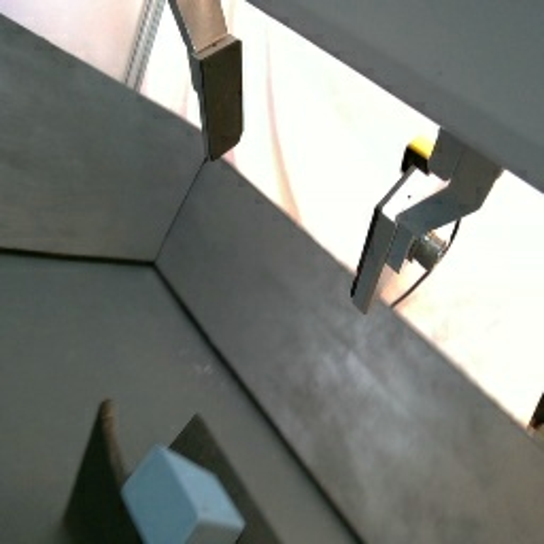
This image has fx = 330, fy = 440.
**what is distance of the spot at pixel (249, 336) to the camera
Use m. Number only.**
0.446

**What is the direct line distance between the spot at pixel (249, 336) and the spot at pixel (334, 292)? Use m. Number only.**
0.129

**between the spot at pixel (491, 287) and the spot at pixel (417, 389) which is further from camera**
spot at pixel (491, 287)

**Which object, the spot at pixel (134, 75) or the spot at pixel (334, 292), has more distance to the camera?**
spot at pixel (134, 75)

